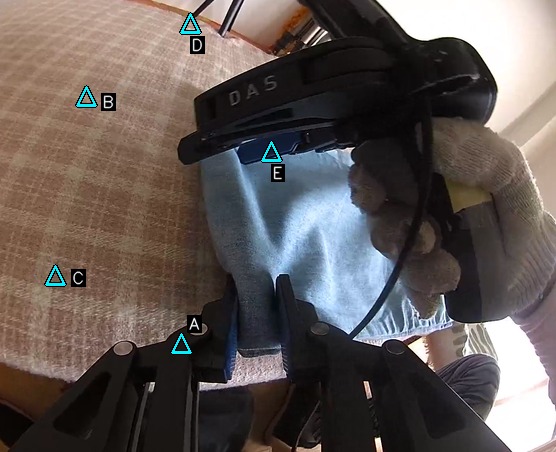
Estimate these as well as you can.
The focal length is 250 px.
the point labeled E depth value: 0.159 m
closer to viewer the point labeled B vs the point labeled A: the point labeled A
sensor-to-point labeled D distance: 0.280 m
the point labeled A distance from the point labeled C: 0.071 m
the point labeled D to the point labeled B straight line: 0.283 m
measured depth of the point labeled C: 0.076 m
